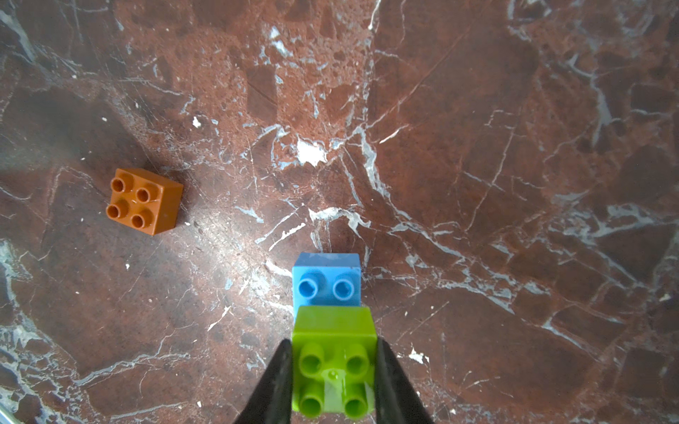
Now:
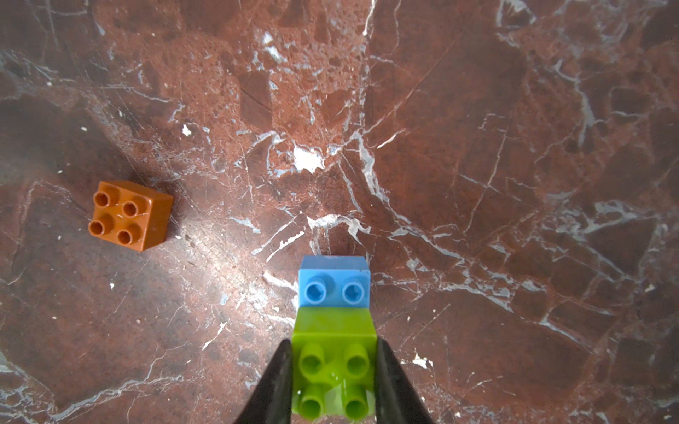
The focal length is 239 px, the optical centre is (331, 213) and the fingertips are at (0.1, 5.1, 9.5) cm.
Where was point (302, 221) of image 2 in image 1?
[304, 213]
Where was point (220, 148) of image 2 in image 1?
[227, 140]
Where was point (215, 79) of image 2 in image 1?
[224, 73]
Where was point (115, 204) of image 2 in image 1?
[130, 190]
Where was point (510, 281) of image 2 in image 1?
[512, 282]
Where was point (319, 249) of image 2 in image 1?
[319, 241]
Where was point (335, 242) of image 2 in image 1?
[335, 234]
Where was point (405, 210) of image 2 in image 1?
[405, 205]
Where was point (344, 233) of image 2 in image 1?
[344, 226]
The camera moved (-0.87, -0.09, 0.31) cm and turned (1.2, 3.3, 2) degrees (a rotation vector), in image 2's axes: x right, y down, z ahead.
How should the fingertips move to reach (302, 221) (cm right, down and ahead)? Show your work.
Match in image 1: (304, 213)
Lens distortion: small
With the camera's turn undone = (304, 213) rotated by (-1.2, -3.3, -2) degrees = (290, 219)
Parallax in x = 290 - 302 = -12 px
Pixels from centre = 290 - 331 = -41 px
Depth = (focal length * move right - pixels from centre * move ahead) / parallax = (239 * (-0.87) - (-41) * 0.31) / (-12) = (-207.93 - (-12.71)) / (-12) = -195.22 / (-12) = 16.3 cm
Right of the camera = (x - centre x) * depth / focal length = (302 - 331) * 16.3 / 239 = -2.0 cm
Down from the camera = (y - centre y) * depth / focal length = (221 - 213) * 16.3 / 239 = 0.5 cm
From the fingertips = (right, down, depth) - fingertips = (-2.0, 0.5, 16.3) - (0.1, 5.1, 9.5) = (-2.1, -4.6, 6.8) cm
Would closing now pinch that exact spot? no
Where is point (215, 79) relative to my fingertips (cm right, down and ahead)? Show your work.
Match in image 1: (224, 73)
Lens distortion: small
With the camera's turn undone = (224, 73) rotated by (-1.2, -3.3, -2) degrees = (204, 80)
Parallax in x = 204 - 215 = -11 px
Pixels from centre = 204 - 331 = -127 px
Depth = (focal length * move right - pixels from centre * move ahead) / parallax = (239 * (-0.87) - (-127) * 0.31) / (-11) = (-207.93 - (-39.37)) / (-11) = -168.56 / (-11) = 15.3 cm
Right of the camera: about -7.5 cm
Down from the camera: about -8.0 cm
From the fingertips = (right, down, depth) - fingertips = (-7.5, -8.0, 15.3) - (0.1, 5.1, 9.5) = (-7.6, -13.1, 5.8) cm
Would closing now pinch that exact spot? no
